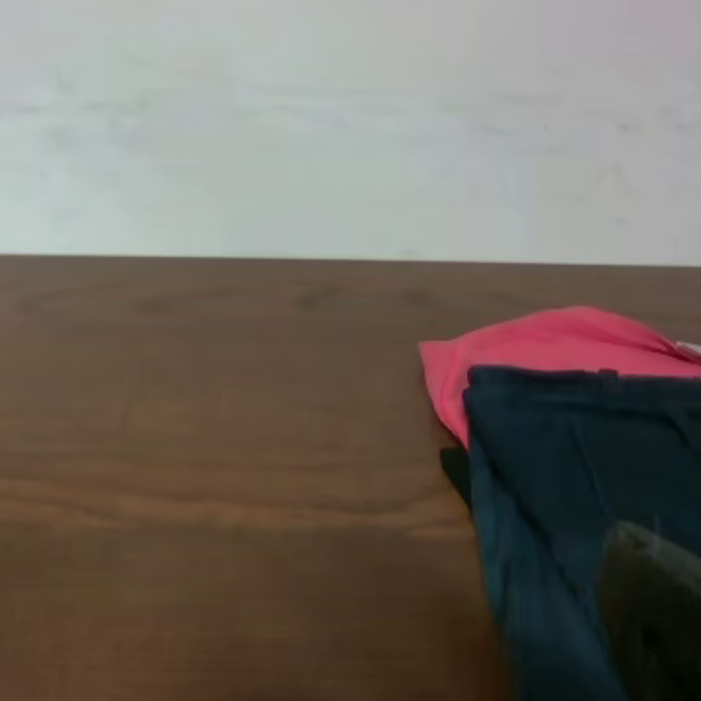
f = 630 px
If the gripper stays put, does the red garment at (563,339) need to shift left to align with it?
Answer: Yes
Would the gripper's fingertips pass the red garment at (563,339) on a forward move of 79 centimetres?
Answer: Yes
